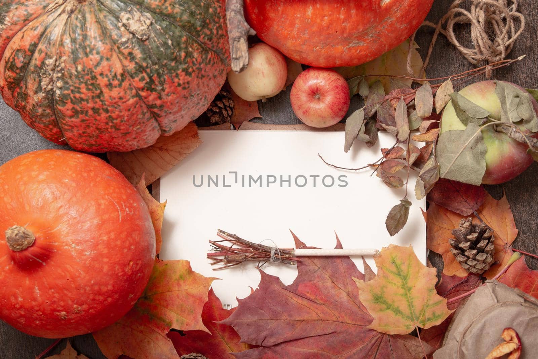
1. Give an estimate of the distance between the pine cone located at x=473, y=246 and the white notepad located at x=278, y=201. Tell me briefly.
approx 18.2 cm
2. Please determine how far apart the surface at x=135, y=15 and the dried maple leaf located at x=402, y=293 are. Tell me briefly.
About 31.9 cm apart.
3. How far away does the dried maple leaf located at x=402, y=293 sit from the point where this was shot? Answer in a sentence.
I'd estimate 50.3 cm.
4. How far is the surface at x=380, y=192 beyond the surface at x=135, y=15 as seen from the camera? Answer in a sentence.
The gap is 10.3 cm.
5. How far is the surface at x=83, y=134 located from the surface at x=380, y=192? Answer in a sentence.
I'd say 27.3 cm.
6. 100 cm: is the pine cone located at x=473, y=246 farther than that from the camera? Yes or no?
no
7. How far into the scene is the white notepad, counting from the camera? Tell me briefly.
Roughly 55.0 cm.
